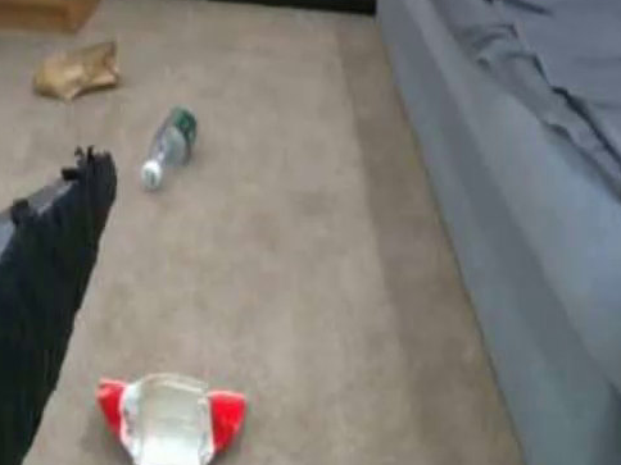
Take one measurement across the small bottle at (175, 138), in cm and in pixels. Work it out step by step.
True size ~ 14.3 cm
Opposite edges: (155, 190), (186, 110)
Size in pixels = sqrt((186 - 155)**2 + (190 - 110)**2) = 86 px
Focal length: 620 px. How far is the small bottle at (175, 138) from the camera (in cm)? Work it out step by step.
Distance = focal length * true size / size in pixels = 620 * 14.3 / 86 = 103.1 cm
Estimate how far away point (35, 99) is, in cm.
127.3
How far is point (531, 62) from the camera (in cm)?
73.0
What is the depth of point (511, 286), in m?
0.737
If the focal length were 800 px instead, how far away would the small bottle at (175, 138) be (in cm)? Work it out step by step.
Distance = focal length * true size / size in pixels = 800 * 14.3 / 86 = 133.0 cm
